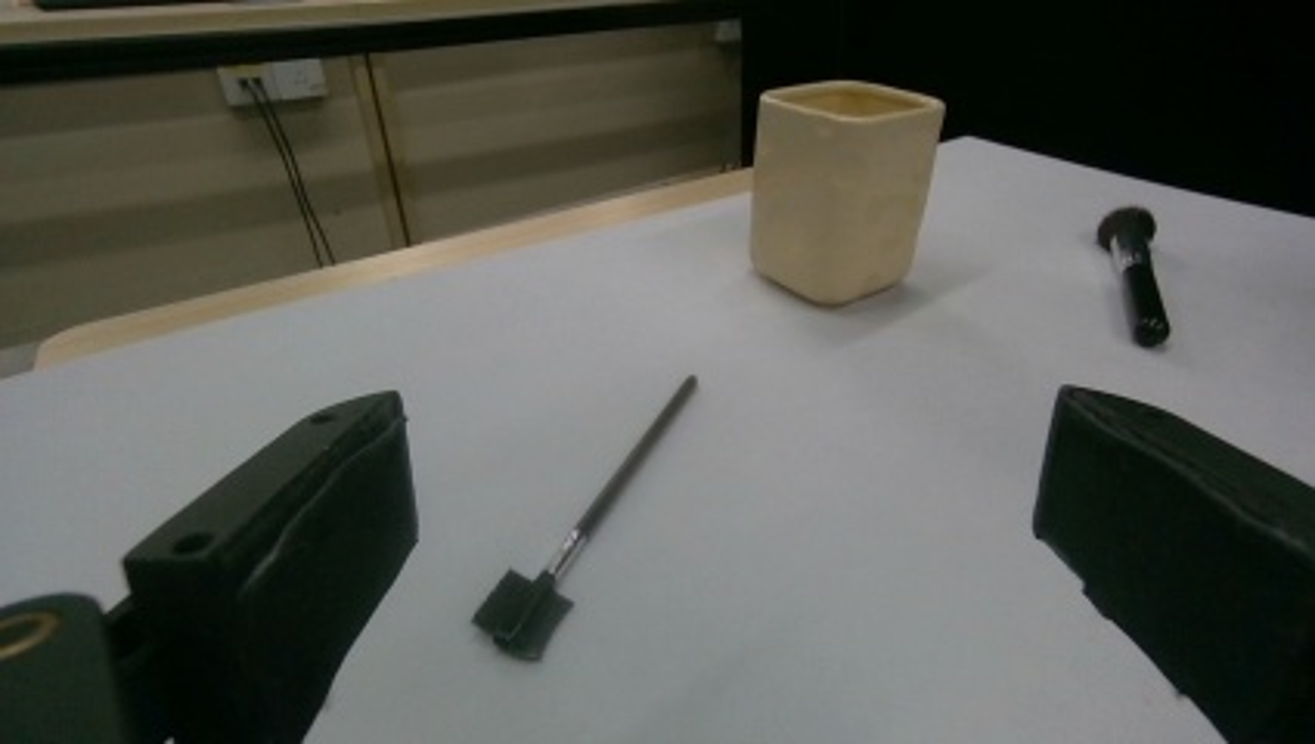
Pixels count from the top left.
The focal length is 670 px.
How far does the camera sit from the thick black powder brush at pixel [1133, 277]?
Answer:
around 39.7 cm
the cream square cup at pixel [845, 187] how wide
Answer:
around 9.8 cm
So how far away from us is the thin black flat brush at pixel [600, 513] in this picture?
Answer:
around 25.8 cm
How far off is the cream square cup at pixel [845, 187] from whoever took this picture?
Answer:
around 34.8 cm
